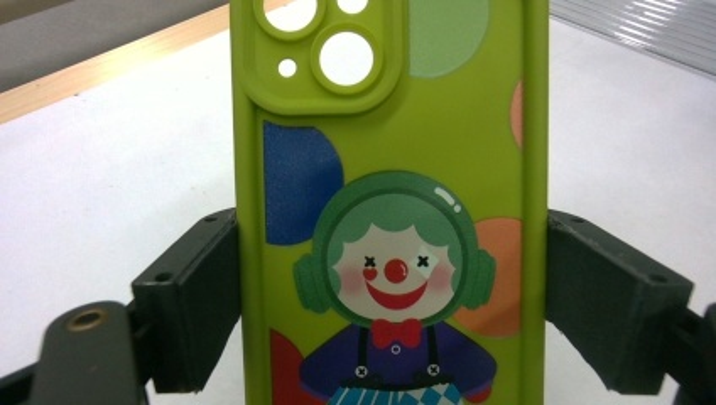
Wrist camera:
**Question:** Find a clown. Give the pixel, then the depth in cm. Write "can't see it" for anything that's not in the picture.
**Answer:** x=390, y=279, 8.0 cm

